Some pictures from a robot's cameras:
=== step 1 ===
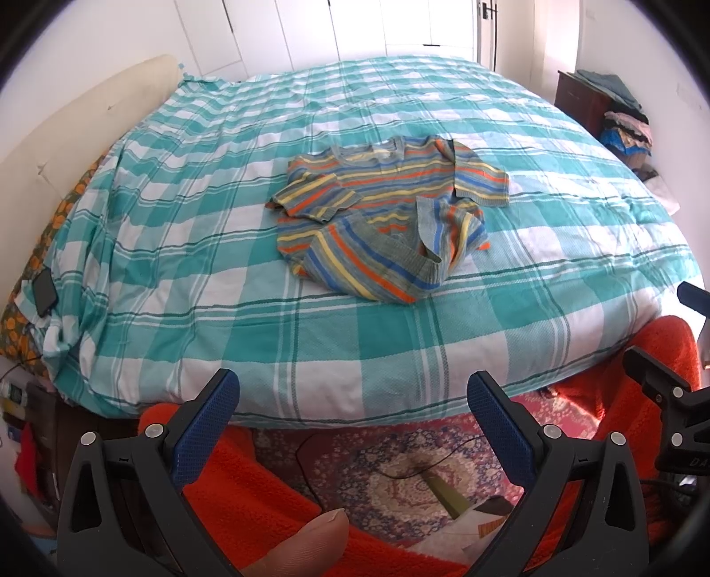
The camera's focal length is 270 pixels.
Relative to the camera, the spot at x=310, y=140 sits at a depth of 63.9 cm.
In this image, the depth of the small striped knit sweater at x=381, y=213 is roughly 44.6 cm.
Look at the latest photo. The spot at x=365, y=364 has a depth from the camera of 30.7 cm.
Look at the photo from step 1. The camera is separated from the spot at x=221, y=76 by 157.5 cm.
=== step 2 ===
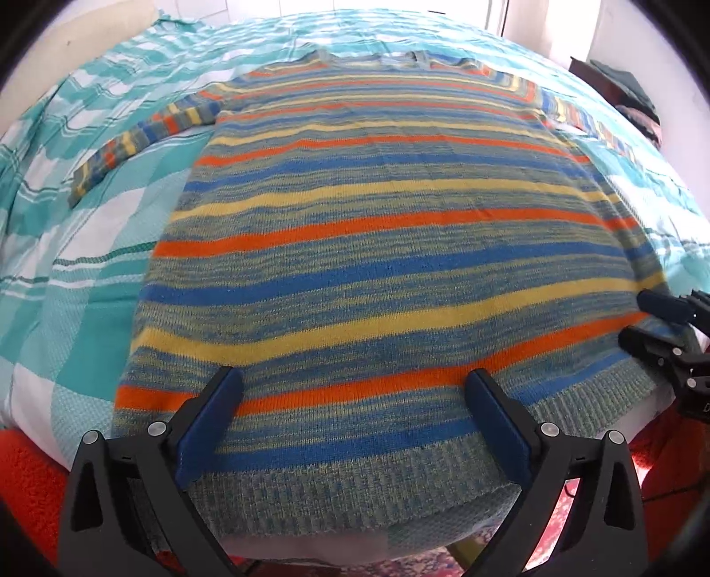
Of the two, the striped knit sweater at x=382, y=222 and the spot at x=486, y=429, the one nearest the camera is the spot at x=486, y=429.
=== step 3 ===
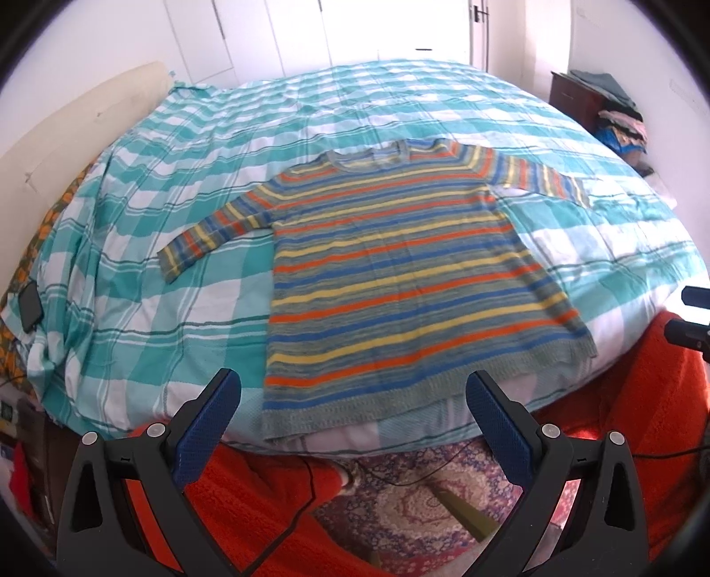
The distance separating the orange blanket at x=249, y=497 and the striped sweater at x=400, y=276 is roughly 30.6 cm.
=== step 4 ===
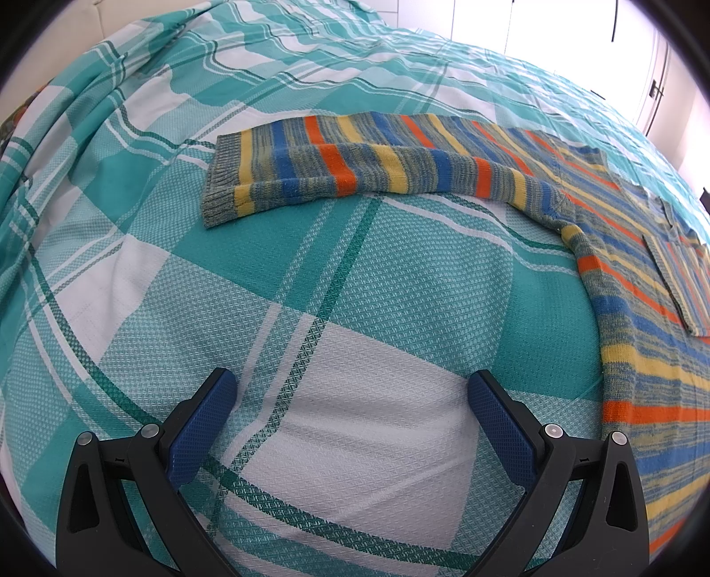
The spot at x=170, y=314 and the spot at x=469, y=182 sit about 17.3 cm from each other.
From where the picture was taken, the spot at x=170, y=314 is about 10.0 cm away.
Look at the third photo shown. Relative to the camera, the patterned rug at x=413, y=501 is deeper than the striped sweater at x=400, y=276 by 19.0 cm.
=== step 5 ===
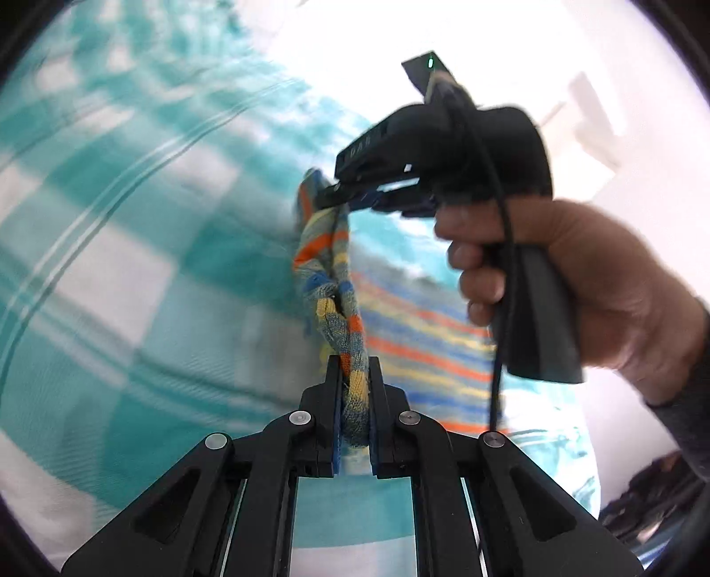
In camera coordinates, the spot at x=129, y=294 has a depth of 13.8 cm.
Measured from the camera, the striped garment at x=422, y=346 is 30.8 cm away.
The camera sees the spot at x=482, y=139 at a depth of 10.8 cm.
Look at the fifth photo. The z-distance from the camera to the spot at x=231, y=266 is 21.0 cm.
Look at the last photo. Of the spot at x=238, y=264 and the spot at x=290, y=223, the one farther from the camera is the spot at x=290, y=223.
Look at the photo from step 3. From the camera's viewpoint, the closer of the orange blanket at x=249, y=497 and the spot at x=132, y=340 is the orange blanket at x=249, y=497.
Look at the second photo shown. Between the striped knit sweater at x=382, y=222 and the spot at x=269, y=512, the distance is 13.6 cm.
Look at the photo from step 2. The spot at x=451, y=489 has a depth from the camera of 7.5 cm.
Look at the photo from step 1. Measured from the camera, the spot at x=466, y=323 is 30.6 cm away.
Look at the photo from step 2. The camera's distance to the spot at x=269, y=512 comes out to 7.1 cm.
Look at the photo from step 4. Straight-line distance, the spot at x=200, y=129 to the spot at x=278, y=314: 21.3 cm.
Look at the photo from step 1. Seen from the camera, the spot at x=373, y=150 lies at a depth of 55.9 cm.
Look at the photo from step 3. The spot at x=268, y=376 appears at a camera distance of 27.4 cm.
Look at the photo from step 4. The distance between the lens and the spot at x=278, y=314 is 10.1 cm.
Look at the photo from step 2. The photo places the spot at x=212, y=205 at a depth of 14.2 cm.
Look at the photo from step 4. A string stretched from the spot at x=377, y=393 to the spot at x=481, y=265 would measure 7.6 cm.
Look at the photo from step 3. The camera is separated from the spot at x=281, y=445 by 24.9 cm.
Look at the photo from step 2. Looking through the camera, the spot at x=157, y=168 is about 18.3 cm away.
